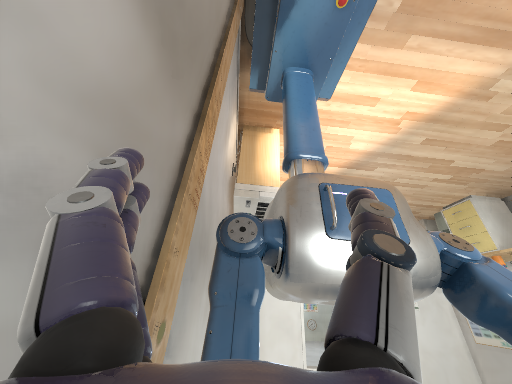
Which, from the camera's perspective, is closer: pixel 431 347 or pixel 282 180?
pixel 282 180

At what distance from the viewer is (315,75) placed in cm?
104.4

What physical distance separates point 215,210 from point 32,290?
851 millimetres

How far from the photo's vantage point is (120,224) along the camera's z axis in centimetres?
6.5

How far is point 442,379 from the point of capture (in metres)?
2.51

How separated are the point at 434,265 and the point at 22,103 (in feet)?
1.75

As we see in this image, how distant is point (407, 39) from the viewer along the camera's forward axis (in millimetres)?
1104

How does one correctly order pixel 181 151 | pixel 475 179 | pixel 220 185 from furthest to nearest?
pixel 475 179 → pixel 220 185 → pixel 181 151

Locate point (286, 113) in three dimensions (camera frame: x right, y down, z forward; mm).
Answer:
(137, -352, 863)

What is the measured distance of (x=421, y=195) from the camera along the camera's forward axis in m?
2.56

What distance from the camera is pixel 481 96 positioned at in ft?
4.48

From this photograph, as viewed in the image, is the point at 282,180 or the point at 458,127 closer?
the point at 458,127

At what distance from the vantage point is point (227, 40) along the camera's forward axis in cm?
60.8

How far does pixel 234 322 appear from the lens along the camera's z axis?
0.27 meters

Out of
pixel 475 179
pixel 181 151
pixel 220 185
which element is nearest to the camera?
pixel 181 151

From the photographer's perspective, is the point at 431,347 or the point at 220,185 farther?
the point at 431,347

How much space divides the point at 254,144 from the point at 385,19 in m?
1.05

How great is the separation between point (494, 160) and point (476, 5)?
1696 millimetres

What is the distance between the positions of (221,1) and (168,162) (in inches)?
22.97

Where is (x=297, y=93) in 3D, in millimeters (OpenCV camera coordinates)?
(196, -466, 909)

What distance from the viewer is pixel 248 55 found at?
4.006ft

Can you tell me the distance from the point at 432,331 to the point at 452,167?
242.9 cm

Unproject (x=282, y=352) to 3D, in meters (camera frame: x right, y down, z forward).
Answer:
(0.342, 2.069, 2.480)
